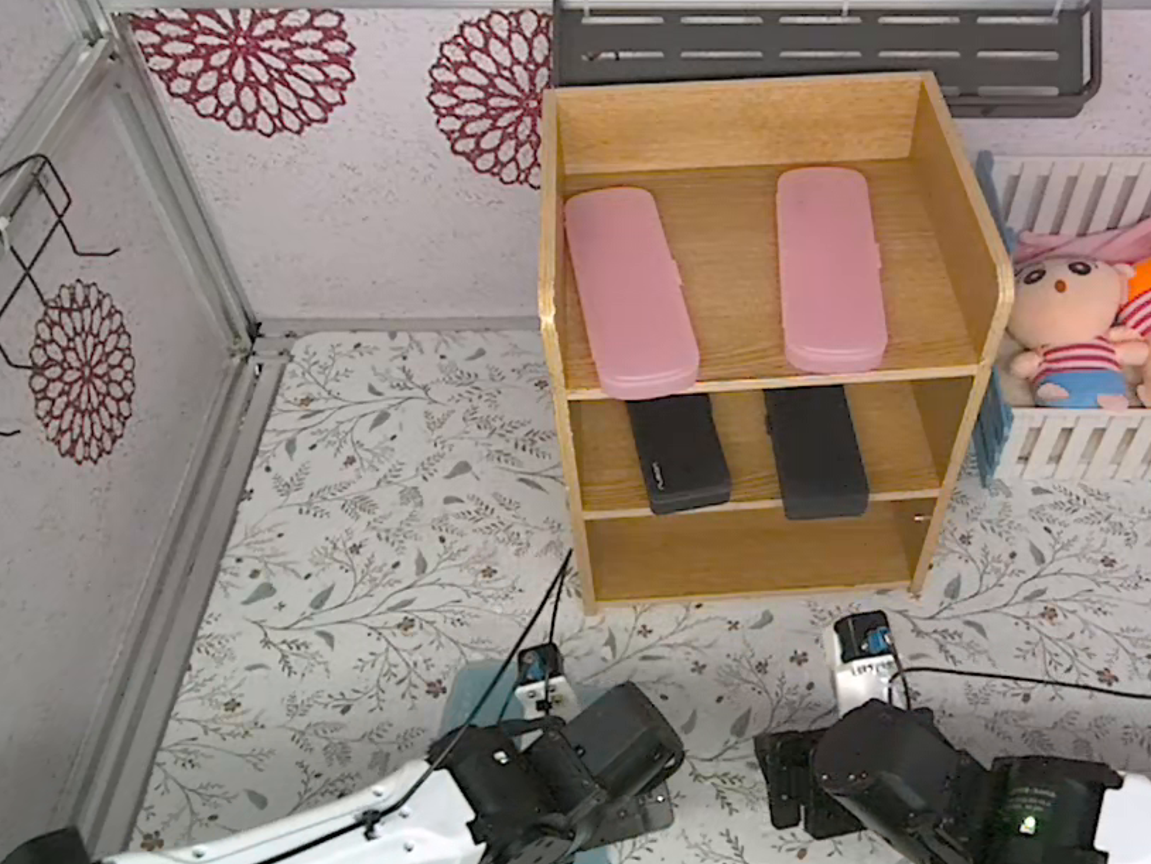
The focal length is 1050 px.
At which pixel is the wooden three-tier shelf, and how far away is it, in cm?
(764, 304), 80.2 cm
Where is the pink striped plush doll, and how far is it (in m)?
(1068, 294), 1.050 m
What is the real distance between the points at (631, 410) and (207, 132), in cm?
55.6
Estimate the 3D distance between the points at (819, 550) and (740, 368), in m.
0.309
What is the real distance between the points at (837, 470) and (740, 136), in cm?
29.4
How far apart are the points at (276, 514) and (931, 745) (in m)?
0.747
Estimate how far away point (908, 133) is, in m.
0.896
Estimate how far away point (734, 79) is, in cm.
85.8
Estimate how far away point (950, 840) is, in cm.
59.2
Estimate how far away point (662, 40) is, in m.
0.946
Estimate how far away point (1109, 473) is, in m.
1.090
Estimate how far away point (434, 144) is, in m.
1.102
